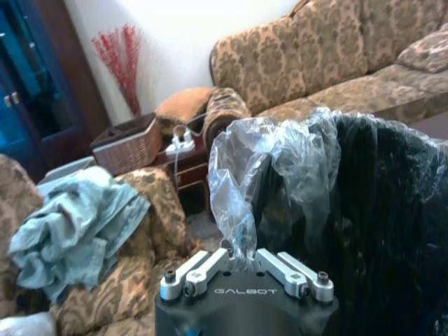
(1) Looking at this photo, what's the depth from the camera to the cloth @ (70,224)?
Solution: 0.826 m.
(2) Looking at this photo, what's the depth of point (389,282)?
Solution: 0.222 m.
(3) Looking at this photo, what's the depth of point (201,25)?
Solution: 2.099 m.
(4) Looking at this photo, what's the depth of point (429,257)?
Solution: 0.203 m.
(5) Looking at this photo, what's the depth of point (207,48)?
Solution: 2.163 m.
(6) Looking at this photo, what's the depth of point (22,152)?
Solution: 1.942 m.
